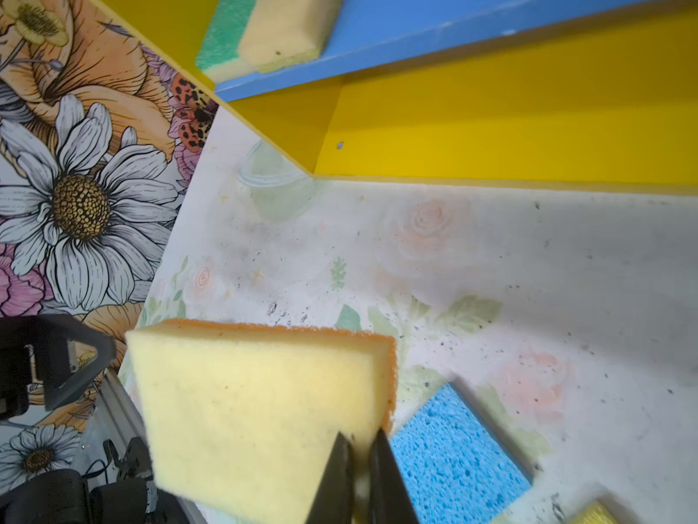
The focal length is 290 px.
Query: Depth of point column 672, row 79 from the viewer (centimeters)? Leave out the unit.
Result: 18.8
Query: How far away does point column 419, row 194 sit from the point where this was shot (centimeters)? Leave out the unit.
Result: 28.9
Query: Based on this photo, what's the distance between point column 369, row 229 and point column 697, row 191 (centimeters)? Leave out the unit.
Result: 23.5
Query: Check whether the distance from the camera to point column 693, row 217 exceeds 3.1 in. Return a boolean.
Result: True
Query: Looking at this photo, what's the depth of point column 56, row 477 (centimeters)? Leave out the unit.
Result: 32.5
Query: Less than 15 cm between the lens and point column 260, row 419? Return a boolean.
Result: True
